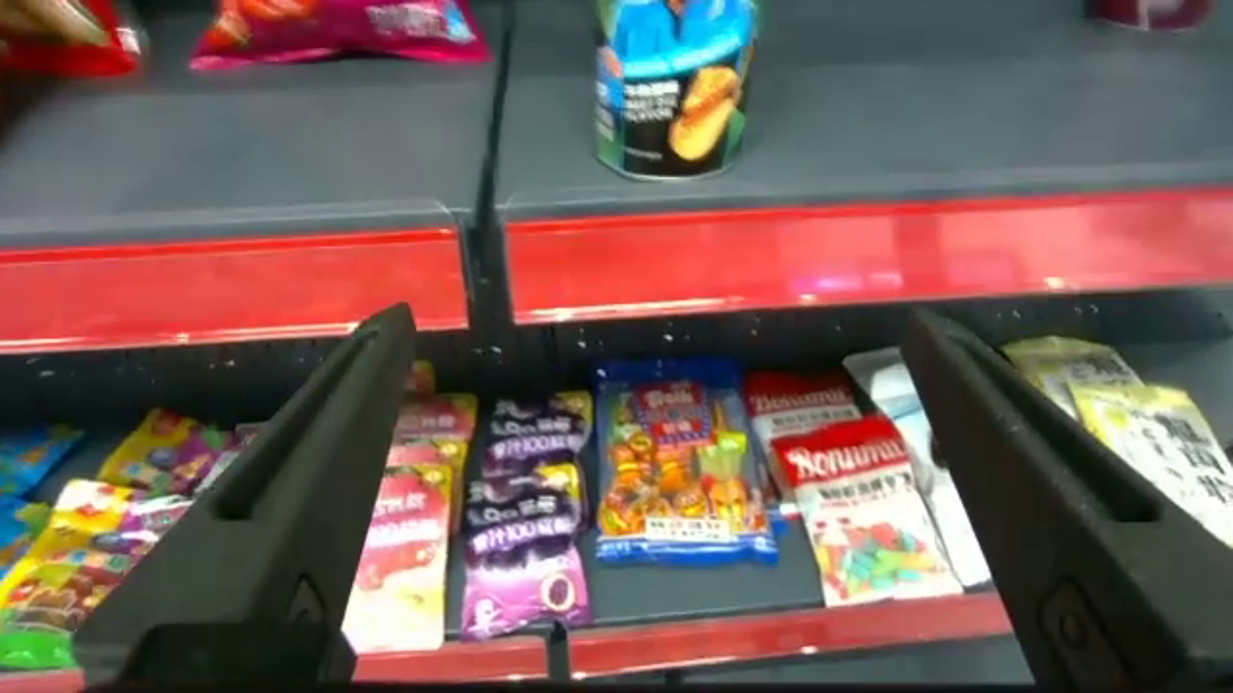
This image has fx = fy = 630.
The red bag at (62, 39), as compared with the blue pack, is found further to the left in the image.
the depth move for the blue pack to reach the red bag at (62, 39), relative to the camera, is closer
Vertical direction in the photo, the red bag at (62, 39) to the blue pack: down.
